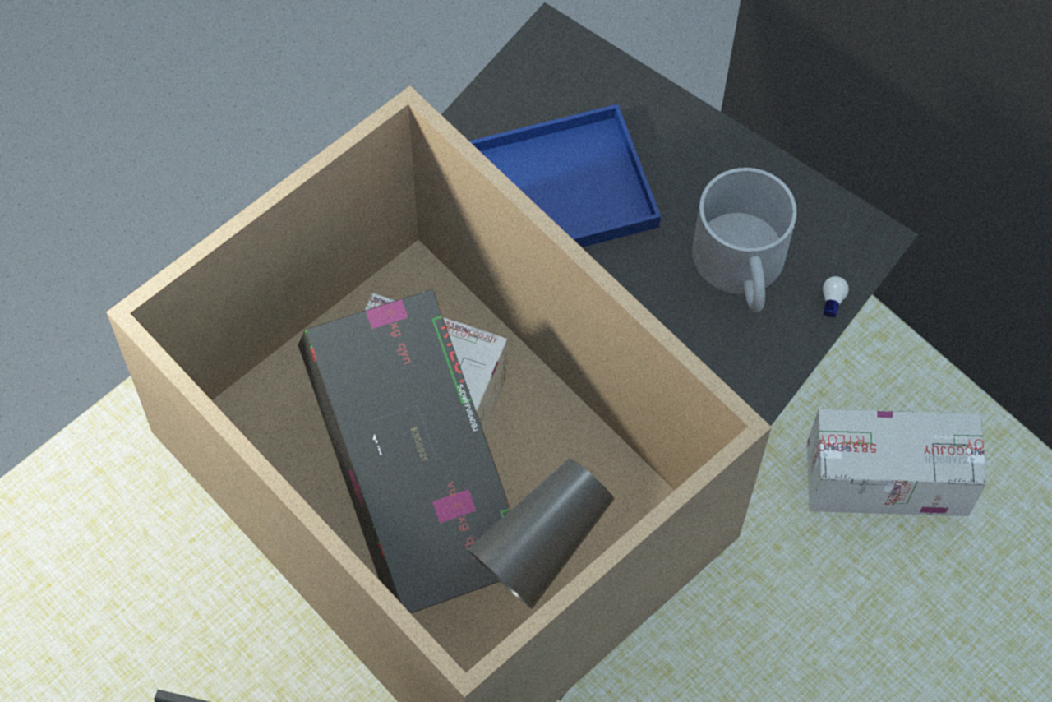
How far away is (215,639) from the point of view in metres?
1.634

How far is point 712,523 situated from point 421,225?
0.391 meters

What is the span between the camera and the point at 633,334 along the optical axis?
1.541 metres

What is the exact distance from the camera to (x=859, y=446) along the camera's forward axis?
1638 millimetres

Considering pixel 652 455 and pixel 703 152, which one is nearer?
pixel 652 455

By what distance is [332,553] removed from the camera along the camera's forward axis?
1.433 m

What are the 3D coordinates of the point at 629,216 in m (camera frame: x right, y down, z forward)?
(0.092, -0.119, 1.808)

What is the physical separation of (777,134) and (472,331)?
2.500 feet

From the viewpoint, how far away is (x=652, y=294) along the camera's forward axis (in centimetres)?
177.7

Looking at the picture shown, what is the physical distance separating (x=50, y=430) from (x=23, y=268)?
0.740 feet

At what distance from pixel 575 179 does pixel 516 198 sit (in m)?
0.268

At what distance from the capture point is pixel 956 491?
1640mm

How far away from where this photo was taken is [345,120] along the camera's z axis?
2612 mm

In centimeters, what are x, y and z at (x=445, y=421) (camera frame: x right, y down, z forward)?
(-6.3, 5.5, 159.3)

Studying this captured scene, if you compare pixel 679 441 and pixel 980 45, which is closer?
pixel 679 441

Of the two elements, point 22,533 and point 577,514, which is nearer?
point 577,514

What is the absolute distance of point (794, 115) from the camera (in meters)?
2.263
